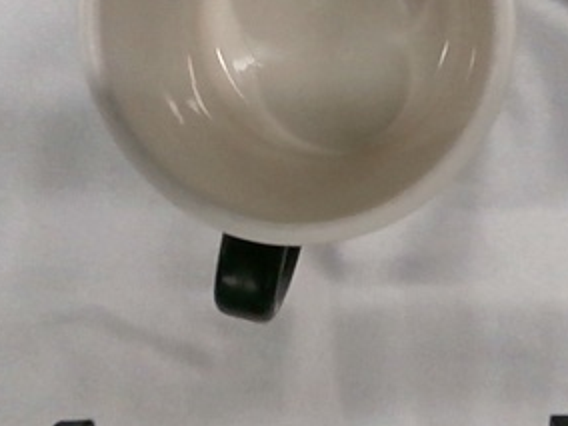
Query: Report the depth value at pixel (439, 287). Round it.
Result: around 10 inches
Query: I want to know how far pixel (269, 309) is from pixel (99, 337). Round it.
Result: around 3 inches
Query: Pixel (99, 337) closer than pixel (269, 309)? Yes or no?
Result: no
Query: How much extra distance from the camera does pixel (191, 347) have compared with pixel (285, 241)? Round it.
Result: around 2 inches
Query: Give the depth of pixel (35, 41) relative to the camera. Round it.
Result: around 10 inches
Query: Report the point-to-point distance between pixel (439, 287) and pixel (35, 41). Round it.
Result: around 6 inches
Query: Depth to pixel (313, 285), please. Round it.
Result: around 10 inches
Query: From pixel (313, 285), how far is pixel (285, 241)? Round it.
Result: around 2 inches
